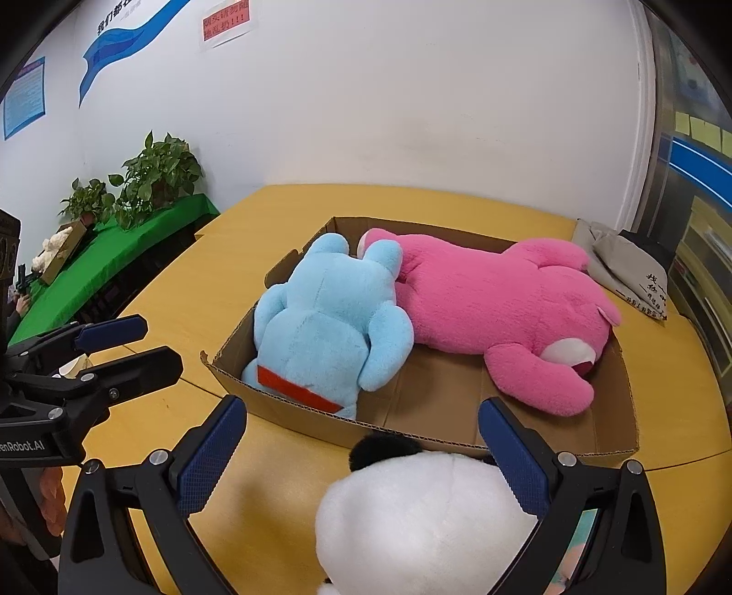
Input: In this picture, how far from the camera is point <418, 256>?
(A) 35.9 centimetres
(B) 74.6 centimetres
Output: (A)
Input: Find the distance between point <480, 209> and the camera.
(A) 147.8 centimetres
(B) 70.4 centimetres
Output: (B)
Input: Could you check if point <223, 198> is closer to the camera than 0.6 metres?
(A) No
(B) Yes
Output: (A)
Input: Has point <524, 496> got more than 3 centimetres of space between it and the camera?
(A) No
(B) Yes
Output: (B)
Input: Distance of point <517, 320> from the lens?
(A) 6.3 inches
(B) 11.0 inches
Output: (B)
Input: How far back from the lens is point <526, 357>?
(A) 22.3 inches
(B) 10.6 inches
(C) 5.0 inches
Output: (B)
